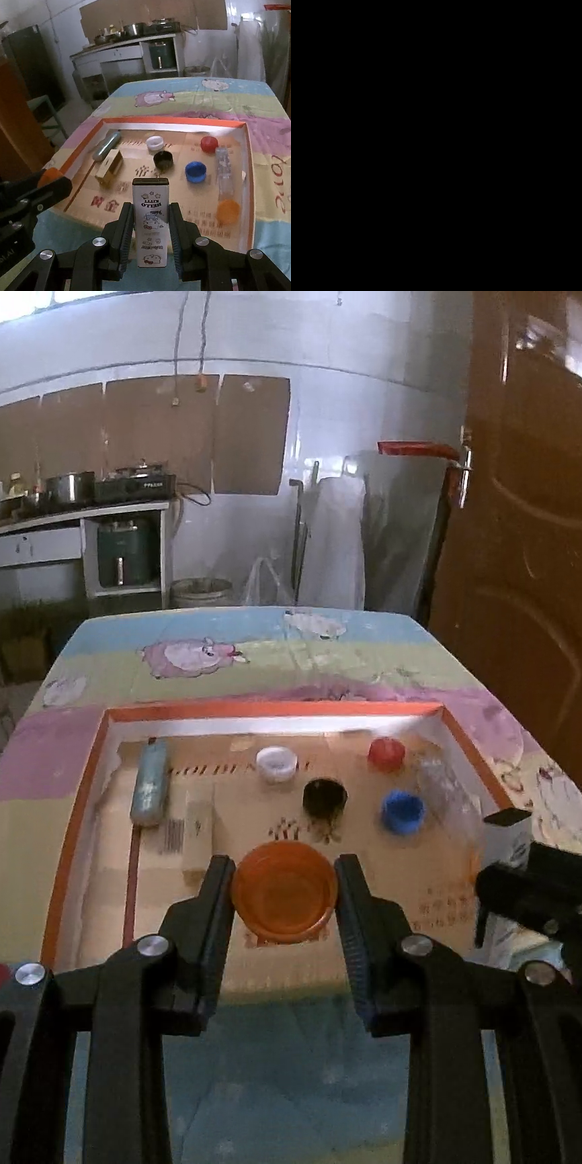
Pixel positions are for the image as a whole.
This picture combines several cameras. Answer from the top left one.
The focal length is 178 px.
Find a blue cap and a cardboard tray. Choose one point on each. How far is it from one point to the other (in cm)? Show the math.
Blue cap: pixel (195, 172), depth ≈ 24.2 cm
Cardboard tray: pixel (247, 148), depth ≈ 25.0 cm
Offset across the image ≈ 9.5 cm
Depth offset = 25.0 - 24.2 = 0.8 cm
Straight-line distance = √(offset across the image² + depth offset²) = √(9.5² + 0.8²) = 9.5 cm
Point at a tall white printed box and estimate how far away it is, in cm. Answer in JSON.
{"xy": [150, 223], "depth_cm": 11.8}
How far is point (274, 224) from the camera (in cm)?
17.6
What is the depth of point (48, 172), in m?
0.148
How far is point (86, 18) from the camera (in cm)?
166.0
